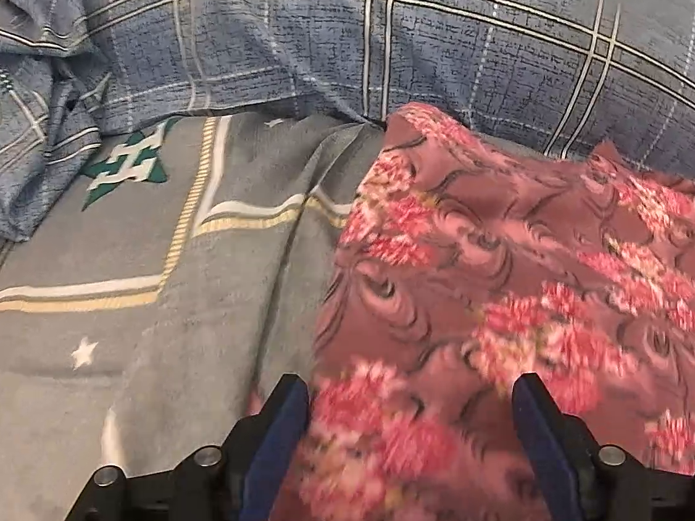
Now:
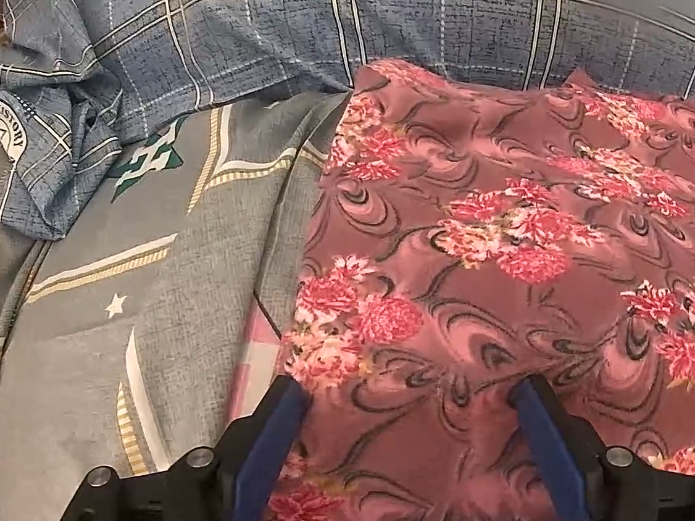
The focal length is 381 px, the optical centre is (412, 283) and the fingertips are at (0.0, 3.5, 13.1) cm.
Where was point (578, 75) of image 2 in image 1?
[606, 146]
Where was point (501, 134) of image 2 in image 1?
[534, 217]
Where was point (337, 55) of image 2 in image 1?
[357, 81]
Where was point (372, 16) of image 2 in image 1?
[406, 45]
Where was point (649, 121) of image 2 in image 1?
[674, 215]
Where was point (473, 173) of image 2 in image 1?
[507, 270]
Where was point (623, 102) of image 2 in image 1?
[653, 191]
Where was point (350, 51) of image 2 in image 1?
[373, 78]
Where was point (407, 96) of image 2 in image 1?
[443, 161]
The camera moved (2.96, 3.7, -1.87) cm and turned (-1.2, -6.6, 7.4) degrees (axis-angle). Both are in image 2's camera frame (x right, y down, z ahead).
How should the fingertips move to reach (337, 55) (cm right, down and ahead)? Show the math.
Same point in image 1: (357, 81)
Lens distortion: too large to triangulate
Depth ≈ 25.1 cm
Right of the camera ≈ -5.7 cm
Down from the camera ≈ -17.5 cm
Offset = (right, down, depth) − fingertips = (-5.7, -17.5, 25.1) − (0.0, 3.5, 13.1) = (-5.7, -21.0, 12.0) cm
Between the fingers? no
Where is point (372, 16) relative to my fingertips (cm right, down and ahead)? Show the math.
Same point in image 1: (406, 45)
Lens distortion: too large to triangulate
Depth ≈ 22.8 cm
Right of the camera ≈ -2.9 cm
Down from the camera ≈ -19.6 cm
Offset = (right, down, depth) − fingertips = (-2.9, -19.6, 22.8) − (0.0, 3.5, 13.1) = (-2.9, -23.1, 9.7) cm
Between the fingers? no
